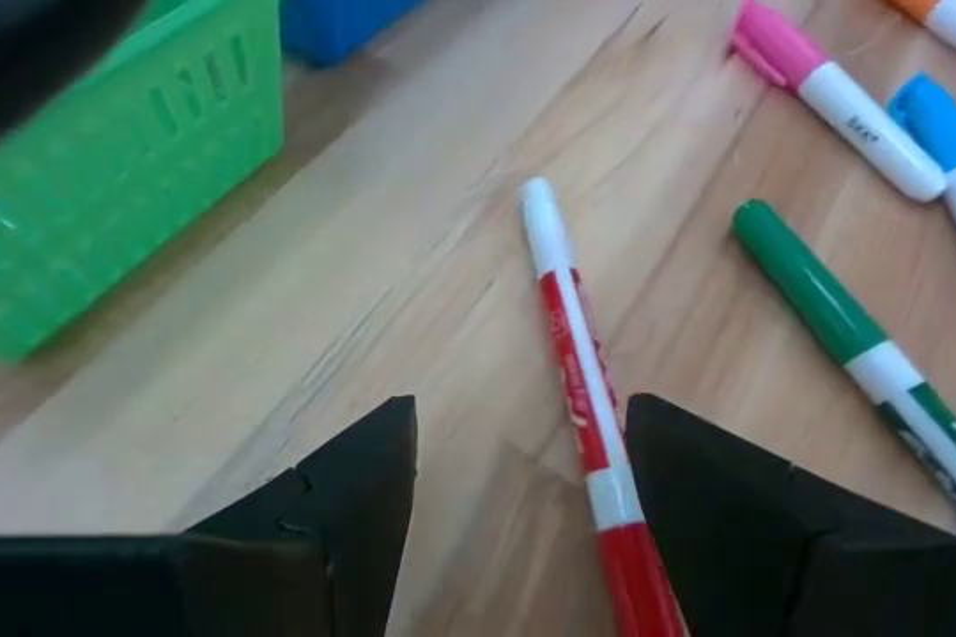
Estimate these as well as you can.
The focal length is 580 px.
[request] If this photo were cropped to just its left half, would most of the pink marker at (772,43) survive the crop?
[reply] no
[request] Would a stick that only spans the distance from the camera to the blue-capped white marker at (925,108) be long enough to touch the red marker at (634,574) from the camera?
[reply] yes
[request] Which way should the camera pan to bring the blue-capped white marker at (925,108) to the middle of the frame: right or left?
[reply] right
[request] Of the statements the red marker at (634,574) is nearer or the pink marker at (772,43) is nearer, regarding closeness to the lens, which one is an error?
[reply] the pink marker is nearer
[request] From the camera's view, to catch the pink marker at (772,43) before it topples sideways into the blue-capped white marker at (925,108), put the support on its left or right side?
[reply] right
